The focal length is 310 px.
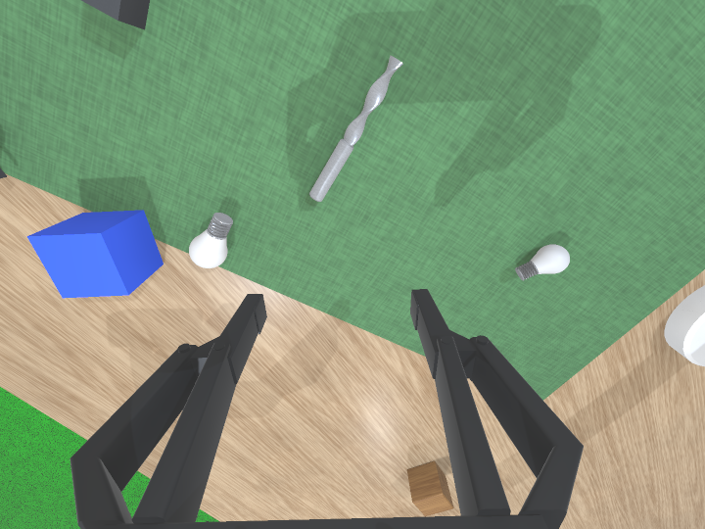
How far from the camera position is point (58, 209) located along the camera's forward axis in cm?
22.6

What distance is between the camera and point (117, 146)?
0.206 m

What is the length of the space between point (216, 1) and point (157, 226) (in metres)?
0.150

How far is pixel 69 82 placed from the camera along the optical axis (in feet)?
0.618

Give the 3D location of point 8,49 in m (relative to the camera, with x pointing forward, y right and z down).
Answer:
(0.180, -0.200, -0.125)

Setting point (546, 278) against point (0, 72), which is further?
point (546, 278)

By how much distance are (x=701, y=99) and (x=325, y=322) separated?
0.305m

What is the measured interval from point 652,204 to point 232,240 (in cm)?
31.7

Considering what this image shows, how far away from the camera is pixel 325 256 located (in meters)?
0.246

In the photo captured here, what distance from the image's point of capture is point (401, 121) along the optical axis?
0.201 m

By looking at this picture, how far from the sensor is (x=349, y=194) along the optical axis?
0.732ft

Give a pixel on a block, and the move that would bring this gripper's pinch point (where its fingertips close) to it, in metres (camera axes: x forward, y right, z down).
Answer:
[98,253], offset (0.017, -0.150, -0.029)

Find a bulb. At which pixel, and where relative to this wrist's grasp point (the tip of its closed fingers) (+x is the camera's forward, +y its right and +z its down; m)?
(211, 243), offset (0.040, -0.090, -0.037)

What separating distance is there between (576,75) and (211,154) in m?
0.238

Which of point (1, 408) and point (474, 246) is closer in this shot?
point (474, 246)

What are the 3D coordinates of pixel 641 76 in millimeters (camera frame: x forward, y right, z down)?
(192, 179, -116)

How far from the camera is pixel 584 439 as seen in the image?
0.366 meters

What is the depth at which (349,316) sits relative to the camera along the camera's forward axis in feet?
0.901

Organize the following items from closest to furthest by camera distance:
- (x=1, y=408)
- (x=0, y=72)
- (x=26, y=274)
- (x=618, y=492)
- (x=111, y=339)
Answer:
(x=0, y=72), (x=26, y=274), (x=111, y=339), (x=618, y=492), (x=1, y=408)
